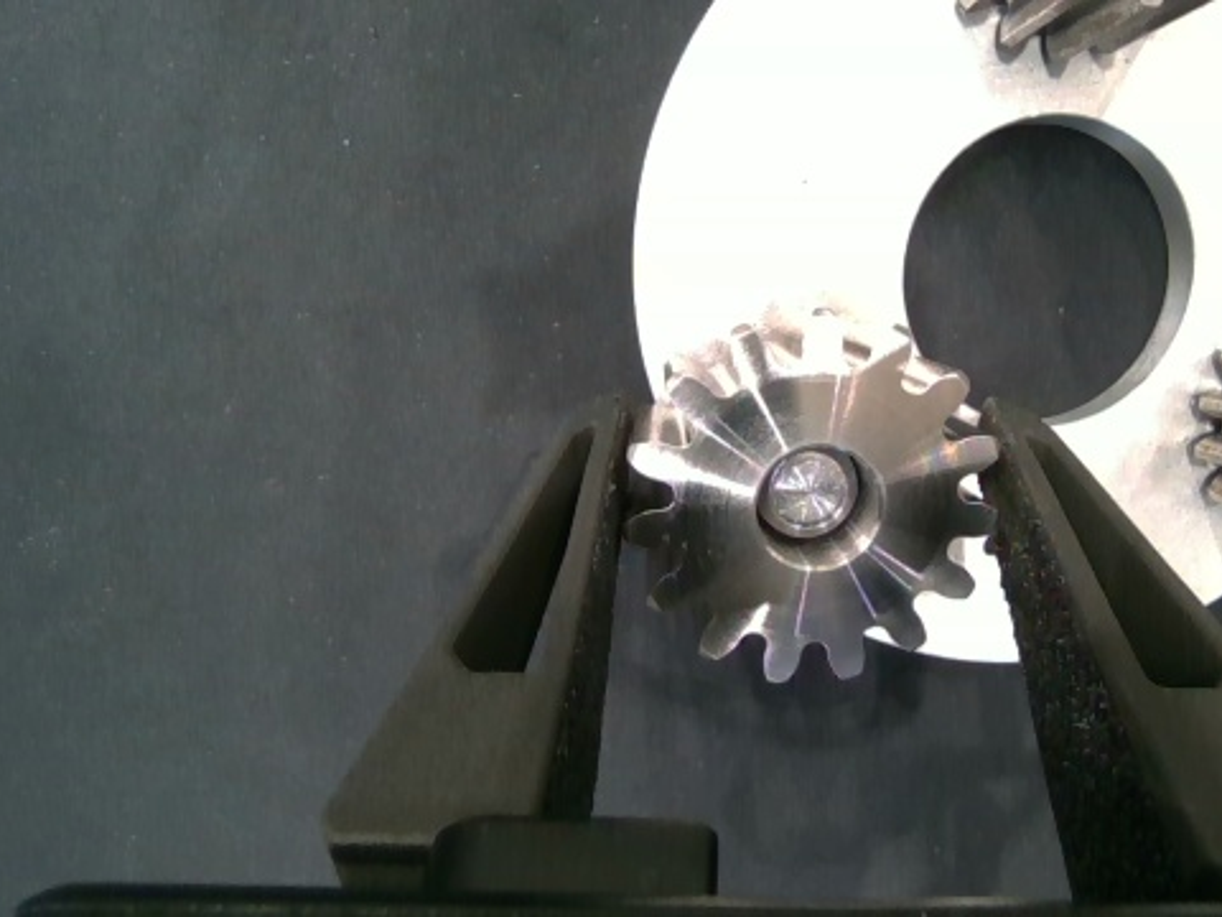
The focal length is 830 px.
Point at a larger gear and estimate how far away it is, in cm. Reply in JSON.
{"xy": [805, 497], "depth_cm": 10.8}
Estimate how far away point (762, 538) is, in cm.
10.7
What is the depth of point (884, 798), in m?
0.15
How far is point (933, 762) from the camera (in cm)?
15.4
